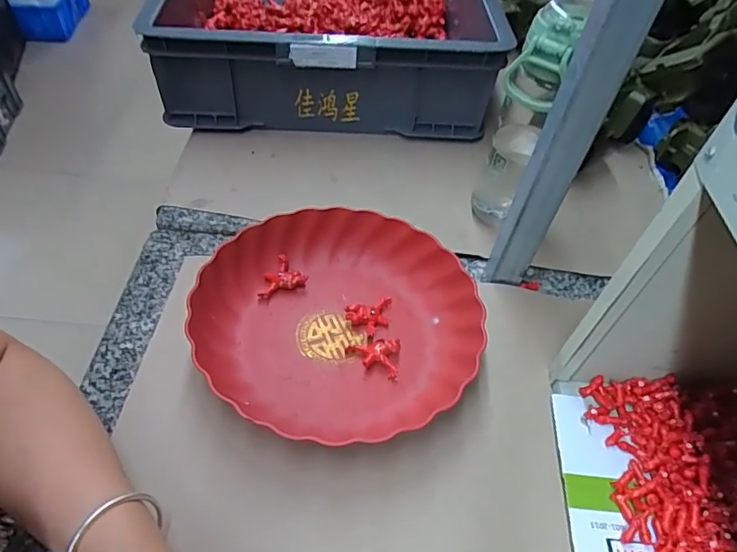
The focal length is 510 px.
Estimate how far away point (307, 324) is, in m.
0.422
